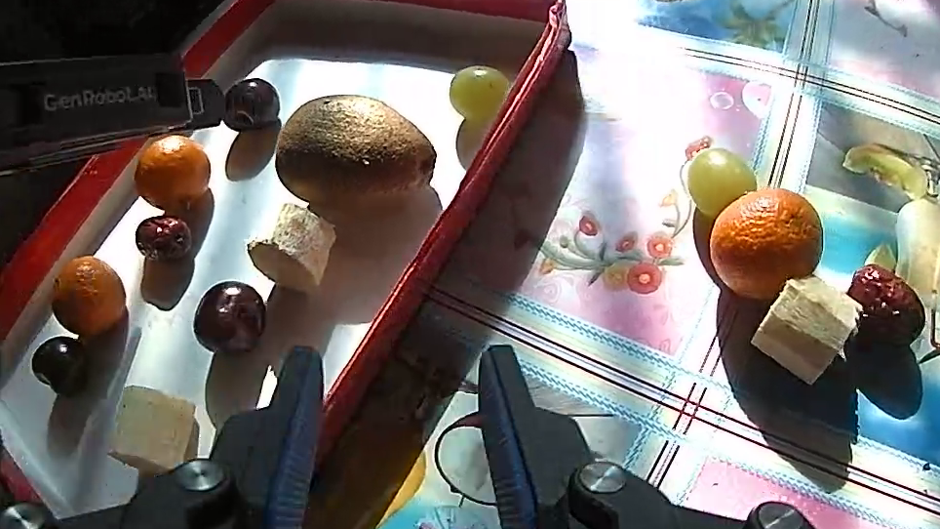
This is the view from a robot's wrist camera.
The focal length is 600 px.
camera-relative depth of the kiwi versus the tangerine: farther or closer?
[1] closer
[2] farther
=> 2
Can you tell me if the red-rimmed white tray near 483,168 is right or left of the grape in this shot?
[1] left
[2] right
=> 1
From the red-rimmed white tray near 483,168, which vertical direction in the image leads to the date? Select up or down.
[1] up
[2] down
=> 2
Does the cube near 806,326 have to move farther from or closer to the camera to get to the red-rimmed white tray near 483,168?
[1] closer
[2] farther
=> 2
